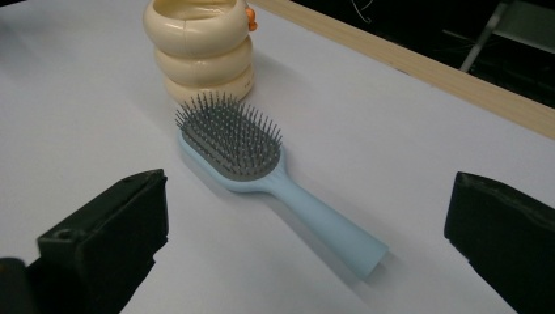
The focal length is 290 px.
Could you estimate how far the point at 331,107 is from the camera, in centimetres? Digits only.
32.6

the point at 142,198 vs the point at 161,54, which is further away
point at 161,54

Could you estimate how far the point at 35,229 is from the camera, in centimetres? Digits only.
23.1

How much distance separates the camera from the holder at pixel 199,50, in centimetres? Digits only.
25.6

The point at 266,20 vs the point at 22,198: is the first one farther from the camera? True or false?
true

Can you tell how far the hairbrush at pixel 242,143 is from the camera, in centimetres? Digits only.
25.2

